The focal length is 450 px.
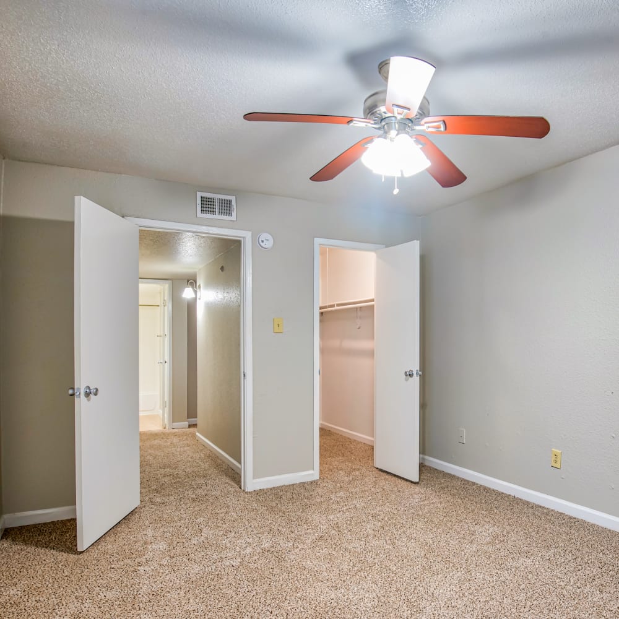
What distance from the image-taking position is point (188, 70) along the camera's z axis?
1911 millimetres

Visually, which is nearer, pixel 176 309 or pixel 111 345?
pixel 111 345

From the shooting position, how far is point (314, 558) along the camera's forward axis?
235 cm

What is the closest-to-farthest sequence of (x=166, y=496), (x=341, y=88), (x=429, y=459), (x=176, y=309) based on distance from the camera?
(x=341, y=88) < (x=166, y=496) < (x=429, y=459) < (x=176, y=309)

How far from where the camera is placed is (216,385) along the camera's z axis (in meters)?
4.69

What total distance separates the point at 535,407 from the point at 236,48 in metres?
2.84

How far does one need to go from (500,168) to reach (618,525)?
2289mm

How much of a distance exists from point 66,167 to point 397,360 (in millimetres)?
2796

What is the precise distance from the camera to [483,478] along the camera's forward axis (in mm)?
3455

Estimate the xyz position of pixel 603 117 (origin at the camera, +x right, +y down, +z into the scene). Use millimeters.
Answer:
(1514, -985, 2318)

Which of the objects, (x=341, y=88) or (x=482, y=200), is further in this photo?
(x=482, y=200)

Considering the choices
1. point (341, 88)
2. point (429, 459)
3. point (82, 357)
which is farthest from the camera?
point (429, 459)

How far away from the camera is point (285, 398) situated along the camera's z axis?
11.7 ft

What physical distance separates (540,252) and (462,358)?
3.46 feet

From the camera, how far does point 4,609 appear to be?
193 centimetres

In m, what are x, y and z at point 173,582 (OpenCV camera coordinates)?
(-0.64, 1.29, 2.13)

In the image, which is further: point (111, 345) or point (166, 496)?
point (166, 496)

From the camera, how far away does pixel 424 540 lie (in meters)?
2.53

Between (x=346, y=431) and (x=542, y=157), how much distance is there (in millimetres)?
3472

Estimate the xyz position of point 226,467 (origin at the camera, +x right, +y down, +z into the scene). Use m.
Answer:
(-0.76, 1.44, 4.12)

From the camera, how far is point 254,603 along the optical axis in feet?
6.43

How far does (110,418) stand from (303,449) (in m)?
1.53

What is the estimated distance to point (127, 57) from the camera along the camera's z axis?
1824mm
